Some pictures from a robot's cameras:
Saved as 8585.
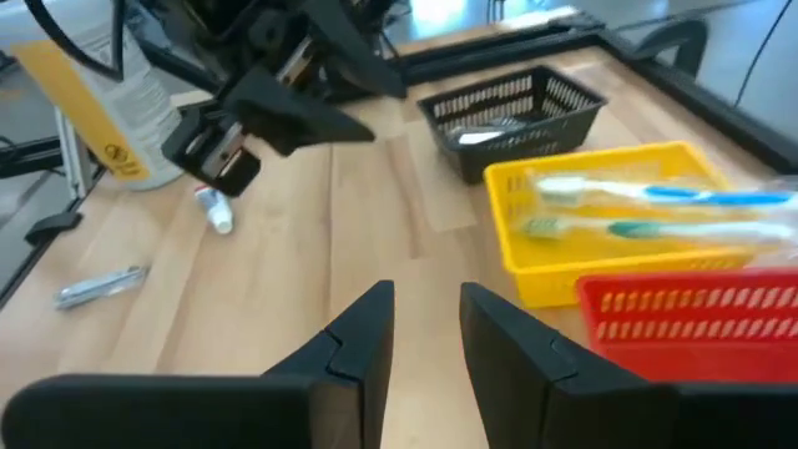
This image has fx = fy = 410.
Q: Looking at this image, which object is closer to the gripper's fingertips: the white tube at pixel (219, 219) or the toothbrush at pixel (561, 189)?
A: toothbrush
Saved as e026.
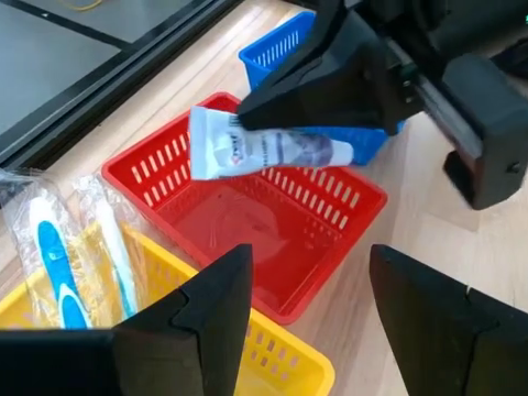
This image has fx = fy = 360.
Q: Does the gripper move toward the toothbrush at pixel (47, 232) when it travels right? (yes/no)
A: No.
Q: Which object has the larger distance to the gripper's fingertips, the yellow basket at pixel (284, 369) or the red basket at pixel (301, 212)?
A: red basket
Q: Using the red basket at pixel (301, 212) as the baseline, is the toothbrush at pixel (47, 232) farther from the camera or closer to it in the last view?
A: closer
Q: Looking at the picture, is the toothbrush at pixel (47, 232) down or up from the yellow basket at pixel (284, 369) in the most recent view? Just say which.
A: up
